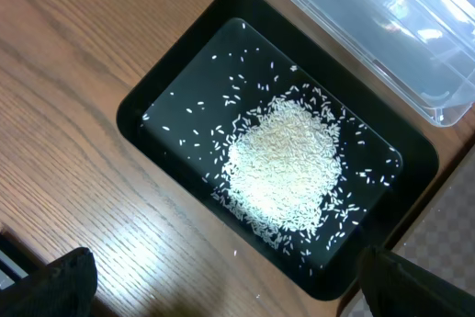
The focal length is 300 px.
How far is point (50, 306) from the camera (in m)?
0.073
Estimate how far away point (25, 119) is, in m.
0.308
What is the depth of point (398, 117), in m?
0.289
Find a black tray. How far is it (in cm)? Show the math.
Pixel: (236, 28)
Edge pixels: (172, 48), (388, 235)
Size in pixels = sqrt((388 - 172)**2 + (235 - 48)**2) = 286 px
Real size ~ 28.0 cm
Distance = focal length * real size / size in pixels = 300 * 28.0 / 286 = 29.4 cm
